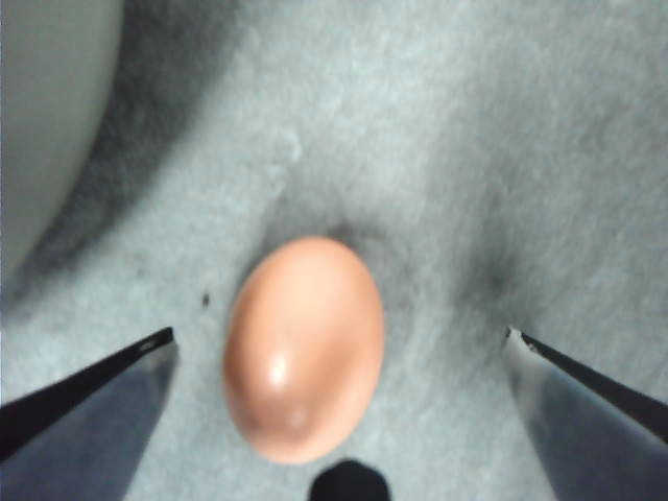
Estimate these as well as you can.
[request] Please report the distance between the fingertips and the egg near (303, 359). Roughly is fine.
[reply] 2cm
